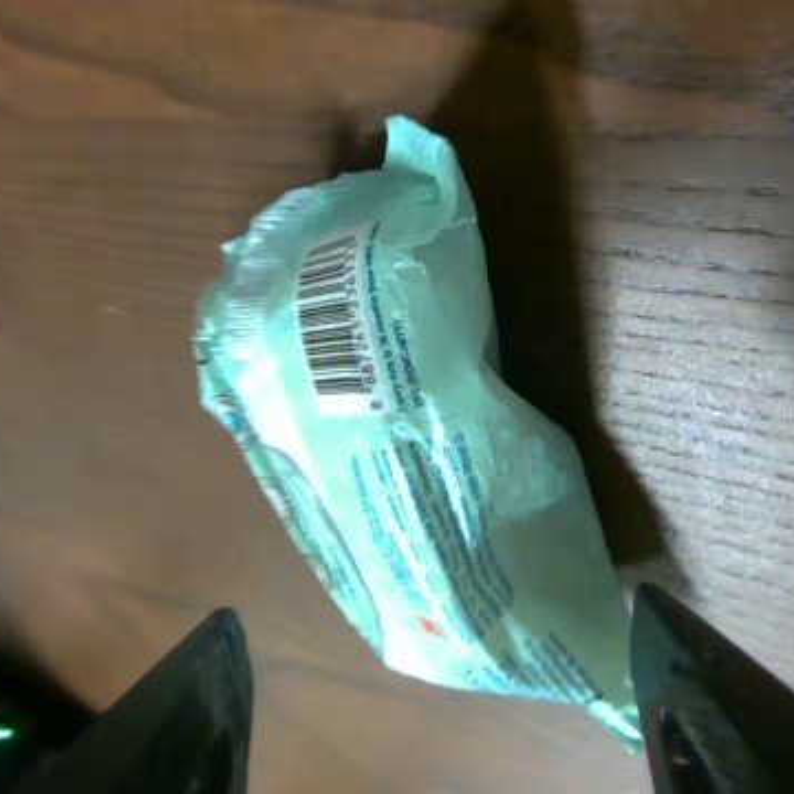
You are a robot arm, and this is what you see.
Operator: How much does the wrist need to advance for the fingertips to be even with the pale mint soft plastic packet?
Robot: 2.1 centimeters
Operator: Gripper-frame vertical error to the pale mint soft plastic packet?
Robot: up: 1.6 centimeters
